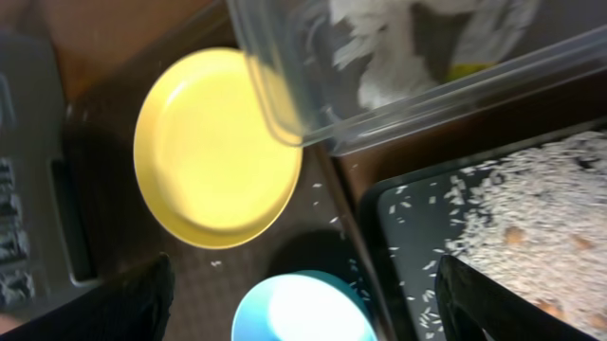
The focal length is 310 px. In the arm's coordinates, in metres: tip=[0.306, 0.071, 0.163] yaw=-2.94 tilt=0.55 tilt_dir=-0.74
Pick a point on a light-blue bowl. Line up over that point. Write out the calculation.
Light-blue bowl: at (302, 306)
Going straight down, the gripper lands at: (371, 214)
Gap right in the picture: about -0.061 m
Gap up in the picture: about -0.087 m
Picture right, in the arm's axes = (cos(yaw), sin(yaw)) = (cos(-2.94), sin(-2.94)) = (-0.980, -0.200)
Picture up, in the arm's axes = (-sin(yaw), cos(yaw)) = (0.200, -0.980)
Move = gap right * picture right + gap up * picture up = -0.061 * (-0.980, -0.200) + (-0.087) * (0.200, -0.980) = (0.042, 0.097) m
New position = tip + move = (0.306, 0.071) + (0.042, 0.097) = (0.348, 0.168) m
Length of the move = sqrt(0.042^2 + 0.097^2) = 0.106 m
Already lined up (within 0.02 m)? 0.106 >= 0.02, so no
